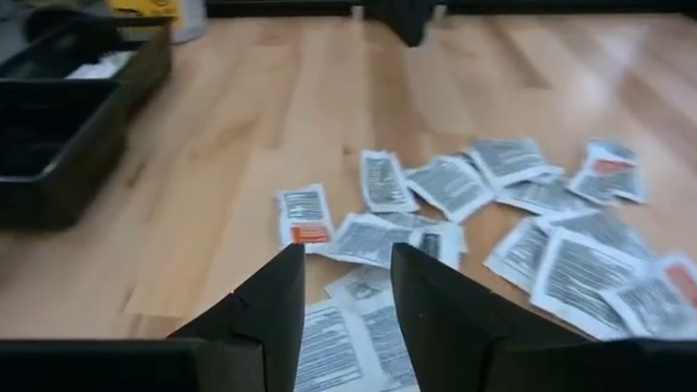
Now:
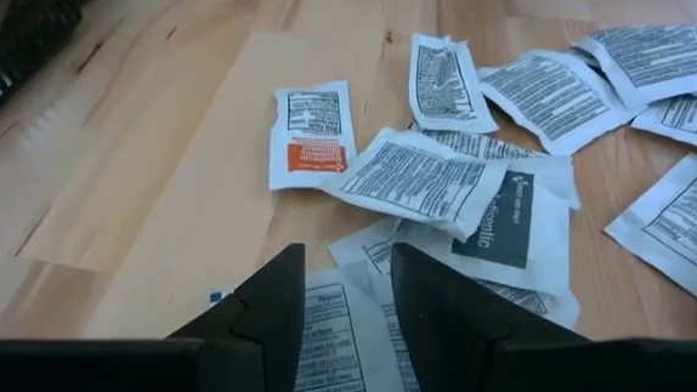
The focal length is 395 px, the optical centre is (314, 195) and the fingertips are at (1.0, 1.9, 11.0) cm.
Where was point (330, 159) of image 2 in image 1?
[319, 235]
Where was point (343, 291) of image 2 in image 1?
[337, 310]
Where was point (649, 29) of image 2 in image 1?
[502, 141]
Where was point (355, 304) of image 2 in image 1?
[345, 317]
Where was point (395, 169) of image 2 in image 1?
[359, 237]
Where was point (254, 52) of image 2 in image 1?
[256, 166]
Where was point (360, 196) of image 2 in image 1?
[340, 255]
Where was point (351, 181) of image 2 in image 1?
[334, 247]
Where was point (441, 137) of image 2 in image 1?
[385, 216]
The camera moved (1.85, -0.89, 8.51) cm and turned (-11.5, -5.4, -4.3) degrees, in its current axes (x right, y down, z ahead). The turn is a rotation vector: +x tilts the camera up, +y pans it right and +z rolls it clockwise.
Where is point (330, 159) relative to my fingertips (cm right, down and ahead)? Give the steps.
Same point in image 1: (319, 235)
Lens distortion: small
Corrected for the turn = (319, 235) rotated by (11.5, 5.4, 4.3) degrees = (356, 157)
Disparity in x = 356 - 330 = 26 px
Pixels from centre = 356 - 314 = 42 px
Depth = (focal length * move right - pixels from centre * move ahead) / disparity = (395 * 1.85 - 42 * 8.51) / 26 = (730.75 - 357.42) / 26 = 373.33 / 26 = 14.4 cm
Right of the camera = (x - centre x) * depth / focal length = (330 - 314) * 14.4 / 395 = 0.6 cm
Down from the camera = (y - centre y) * depth / focal length = (159 - 195) * 14.4 / 395 = -1.3 cm
Offset = (right, down, depth) - fingertips = (0.6, -1.3, 14.4) - (1.0, 1.9, 11.0) = (-0.4, -3.2, 3.4) cm
Between the fingers? no
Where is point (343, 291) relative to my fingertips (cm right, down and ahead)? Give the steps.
Same point in image 1: (337, 310)
Lens distortion: small
Corrected for the turn = (337, 310) rotated by (11.5, 5.4, 4.3) degrees = (368, 231)
Disparity in y = 231 - 291 = -60 px
Pixels from centre = 231 - 195 = 36 px
Depth = (focal length * move down - pixels from centre * move ahead) / disparity = (395 * (-0.89) - 36 * 8.51) / (-60) = (-351.55 - 306.36) / (-60) = -657.91 / (-60) = 11.0 cm
Right of the camera = (x - centre x) * depth / focal length = (343 - 314) * 11.0 / 395 = 0.8 cm
Down from the camera = (y - centre y) * depth / focal length = (291 - 195) * 11.0 / 395 = 2.7 cm
Offset = (right, down, depth) - fingertips = (0.8, 2.7, 11.0) - (1.0, 1.9, 11.0) = (-0.2, 0.8, 0.0) cm
Between the fingers? yes
